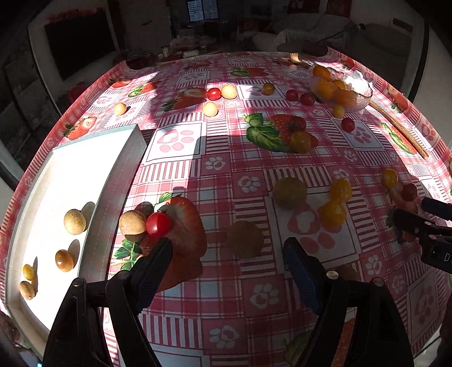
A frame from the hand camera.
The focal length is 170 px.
1. If your gaze crosses the photo side to side and lands on the red tomato at (159,223) earlier than the dull yellow-brown round fruit at (289,191), which edge is it heading toward, right or left?
Right
2. If this photo were flipped horizontally, left to right, would the brown fruit at (245,238) be on the left or right side of the red tomato at (159,223)?
Left
